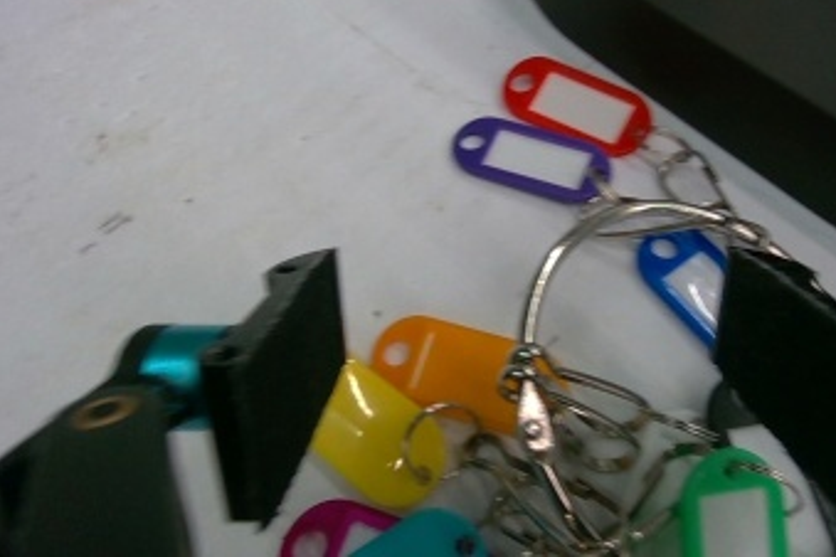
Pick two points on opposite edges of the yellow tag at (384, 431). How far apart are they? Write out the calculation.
Real size ≈ 2.1 cm
Edge pixels: (348, 481), (408, 399)
Apparent size = sqrt((408 - 348)^2 + (481 - 399)^2) = 102 px
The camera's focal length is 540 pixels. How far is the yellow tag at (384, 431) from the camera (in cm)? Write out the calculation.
Distance = focal length * real size / apparent size = 540 * 2.1 / 102 = 11.1 cm
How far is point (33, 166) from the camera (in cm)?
16.4
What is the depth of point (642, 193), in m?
0.154
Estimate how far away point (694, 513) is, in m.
0.098
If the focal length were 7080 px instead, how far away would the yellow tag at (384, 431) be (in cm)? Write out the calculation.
Distance = focal length * real size / apparent size = 7080 * 2.1 / 102 = 145.8 cm
